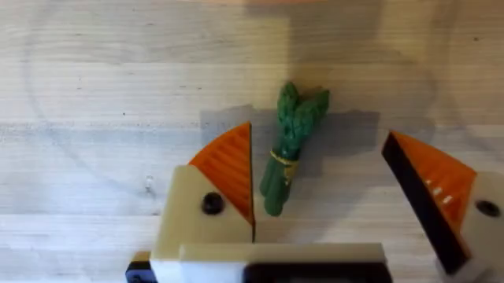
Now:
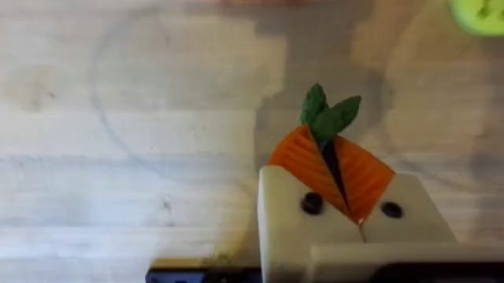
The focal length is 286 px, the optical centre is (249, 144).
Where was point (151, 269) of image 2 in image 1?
[131, 264]
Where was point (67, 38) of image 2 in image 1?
out of view
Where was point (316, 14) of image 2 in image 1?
out of view
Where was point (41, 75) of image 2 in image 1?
out of view
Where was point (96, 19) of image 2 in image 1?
out of view
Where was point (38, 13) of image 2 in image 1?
out of view
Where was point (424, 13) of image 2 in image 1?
out of view
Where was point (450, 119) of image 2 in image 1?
out of view
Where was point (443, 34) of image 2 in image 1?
out of view
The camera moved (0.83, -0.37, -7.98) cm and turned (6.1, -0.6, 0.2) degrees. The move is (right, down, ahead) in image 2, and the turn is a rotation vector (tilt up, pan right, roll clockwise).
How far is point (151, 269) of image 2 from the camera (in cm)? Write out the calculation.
Match in image 1: (131, 264)
Lens distortion: small
Without the rotation = (131, 264) rotated by (-6.1, 0.6, -0.2) degrees = (129, 301)
Parallax in y = 301 - 269 = 32 px
Pixels from centre = 301 - 144 = 157 px
Depth = (focal length · move down - pixels from centre · move ahead) / parallax = (286 · (-0.37) - 157 · (-7.98)) / 32 = (-105.82 - (-1252.86)) / 32 = 1147.04 / 32 = 35.8 cm
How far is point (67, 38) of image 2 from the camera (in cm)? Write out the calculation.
Match in image 1: out of view, so can't triangulate
Depth by eye ≈ 27.7 cm
